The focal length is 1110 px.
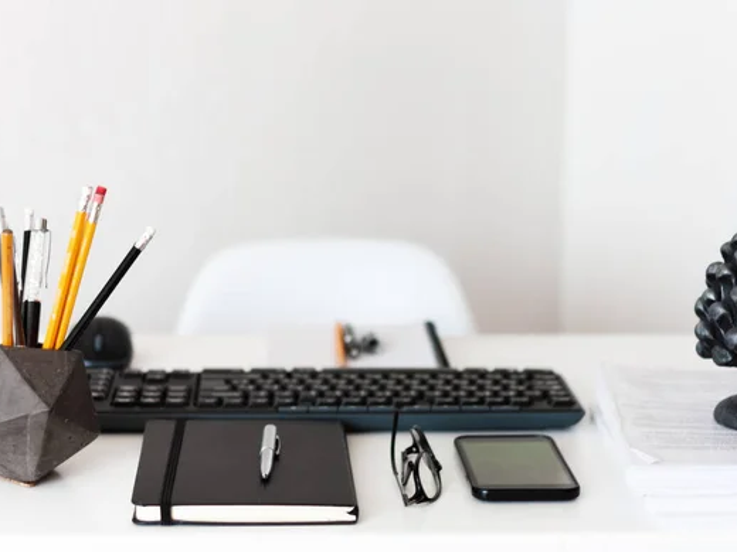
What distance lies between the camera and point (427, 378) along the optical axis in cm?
113

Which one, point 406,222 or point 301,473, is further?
point 406,222

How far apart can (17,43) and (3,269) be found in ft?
5.12

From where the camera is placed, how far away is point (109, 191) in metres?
2.38

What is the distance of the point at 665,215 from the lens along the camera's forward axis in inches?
83.5

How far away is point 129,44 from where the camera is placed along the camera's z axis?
232 centimetres

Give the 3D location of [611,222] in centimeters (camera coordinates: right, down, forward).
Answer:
(51, -11, 231)

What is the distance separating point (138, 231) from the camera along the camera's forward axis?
2.39m

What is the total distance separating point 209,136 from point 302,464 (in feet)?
5.11

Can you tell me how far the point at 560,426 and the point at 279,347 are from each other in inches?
17.8

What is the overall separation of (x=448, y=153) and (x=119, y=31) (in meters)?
0.75

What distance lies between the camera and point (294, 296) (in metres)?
1.73

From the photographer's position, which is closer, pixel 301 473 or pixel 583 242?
pixel 301 473

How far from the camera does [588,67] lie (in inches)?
94.5

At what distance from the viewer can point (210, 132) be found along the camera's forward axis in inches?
93.3

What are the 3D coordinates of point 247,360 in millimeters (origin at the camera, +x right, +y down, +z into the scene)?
(-147, 102, 1346)

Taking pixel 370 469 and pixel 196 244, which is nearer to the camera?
pixel 370 469

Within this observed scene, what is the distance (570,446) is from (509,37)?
1575mm

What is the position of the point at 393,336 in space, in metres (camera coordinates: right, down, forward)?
(0.03, 0.08, 1.45)

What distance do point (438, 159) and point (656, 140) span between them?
503mm

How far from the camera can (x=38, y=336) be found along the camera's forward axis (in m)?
0.92
